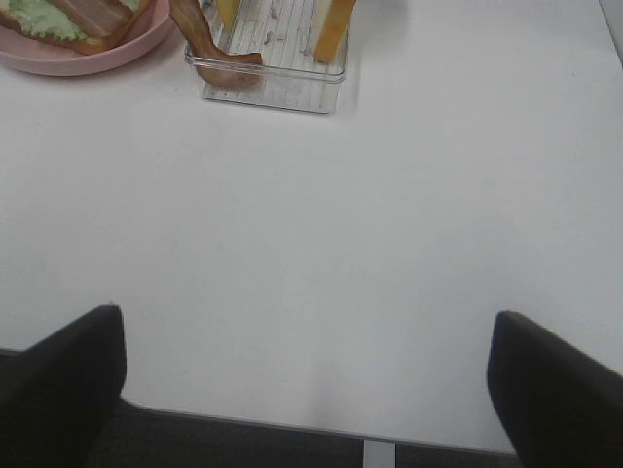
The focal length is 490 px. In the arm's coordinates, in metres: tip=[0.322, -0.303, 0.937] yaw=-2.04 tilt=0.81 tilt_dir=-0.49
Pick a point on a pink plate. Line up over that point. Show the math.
Pink plate: pixel (24, 54)
Spot straight below the gripper: (298, 406)
Error right in the picture: about -0.244 m
Error up in the picture: about 0.295 m
Picture right, in the arm's axes = (cos(yaw), sin(yaw)) = (cos(-2.04), sin(-2.04)) = (-0.452, -0.892)
Picture up, in the arm's axes = (-sin(yaw), cos(yaw)) = (0.892, -0.452)
Move = error right * picture right + error up * picture up = -0.244 * (-0.452, -0.892) + 0.295 * (0.892, -0.452) = (0.373, 0.084) m
New position = tip + move = (0.322, -0.303) + (0.373, 0.084) = (0.695, -0.219) m
Length of the move = sqrt(0.373^2 + 0.084^2) = 0.382 m
Lined up to begin with (within 0.02 m)? 0.382 >= 0.02, so no
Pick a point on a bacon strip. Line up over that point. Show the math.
Bacon strip: pixel (98, 19)
Spot straight below the gripper: (298, 406)
Error right in the picture: about -0.178 m
Error up in the picture: about 0.321 m
Picture right, in the arm's axes = (cos(yaw), sin(yaw)) = (cos(-2.04), sin(-2.04)) = (-0.452, -0.892)
Picture up, in the arm's axes = (-sin(yaw), cos(yaw)) = (0.892, -0.452)
Move = error right * picture right + error up * picture up = -0.178 * (-0.452, -0.892) + 0.321 * (0.892, -0.452) = (0.367, 0.014) m
New position = tip + move = (0.322, -0.303) + (0.367, 0.014) = (0.689, -0.289) m
Length of the move = sqrt(0.367^2 + 0.014^2) = 0.367 m
Lined up to begin with (within 0.02 m)? 0.367 >= 0.02, so no
